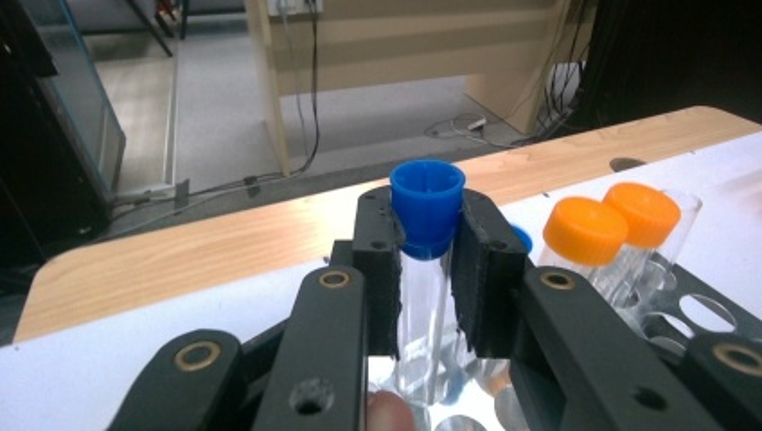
(1) Which direction, right or left in the image, do you nudge the blue cap at (426, 180) to move it farther from the orange cap at (586, 228)?
Solution: left
(2) Horizontally in the camera view, the space between the blue cap at (426, 180) and the orange cap at (586, 228) lies on which side of the blue cap at (426, 180), left or right?
Solution: right
